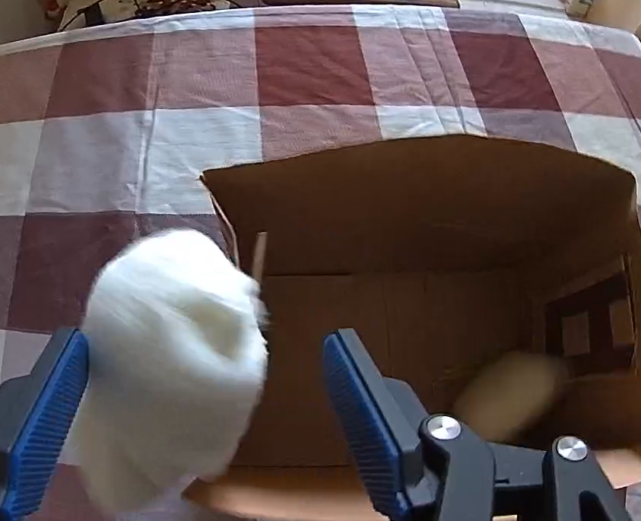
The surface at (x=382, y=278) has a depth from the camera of 34.4 centimeters.
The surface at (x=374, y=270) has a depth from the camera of 34.1 centimeters.
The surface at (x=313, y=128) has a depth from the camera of 42.2 centimeters.
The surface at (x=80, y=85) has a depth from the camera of 40.9 centimeters.
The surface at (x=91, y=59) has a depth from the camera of 42.0 centimeters.
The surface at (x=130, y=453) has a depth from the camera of 12.9 centimeters.
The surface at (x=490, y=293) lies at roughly 34.7 centimeters from the camera.
